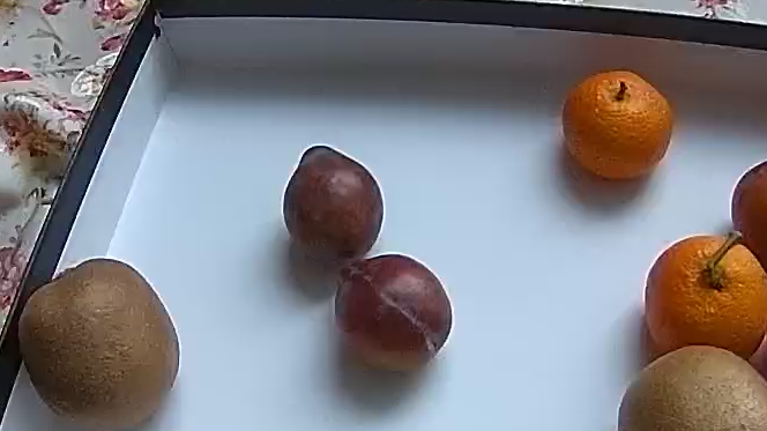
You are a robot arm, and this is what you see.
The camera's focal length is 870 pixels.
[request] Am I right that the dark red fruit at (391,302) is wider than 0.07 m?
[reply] no
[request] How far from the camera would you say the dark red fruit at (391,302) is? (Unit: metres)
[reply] 0.268 m
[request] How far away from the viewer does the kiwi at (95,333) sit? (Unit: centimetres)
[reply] 25.7 cm
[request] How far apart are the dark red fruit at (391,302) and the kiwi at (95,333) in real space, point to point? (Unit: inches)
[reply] 3.7 in
